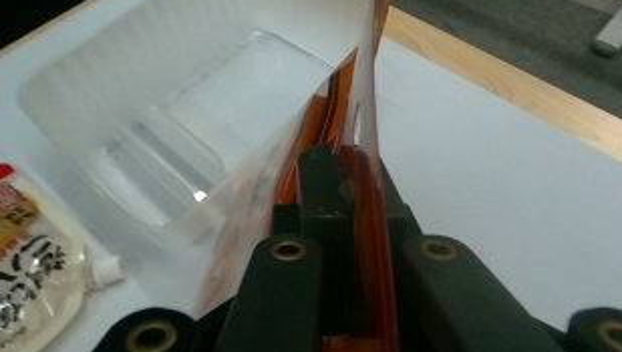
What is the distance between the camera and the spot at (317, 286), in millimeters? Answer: Approximately 64 mm.
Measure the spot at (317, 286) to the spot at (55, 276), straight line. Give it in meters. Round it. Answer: Roughly 0.30 m.
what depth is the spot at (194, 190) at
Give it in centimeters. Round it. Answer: 34 cm.
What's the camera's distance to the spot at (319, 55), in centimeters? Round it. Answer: Estimated at 41 cm.
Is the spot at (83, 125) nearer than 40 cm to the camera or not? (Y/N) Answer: Y.
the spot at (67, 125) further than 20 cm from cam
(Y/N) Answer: Y.
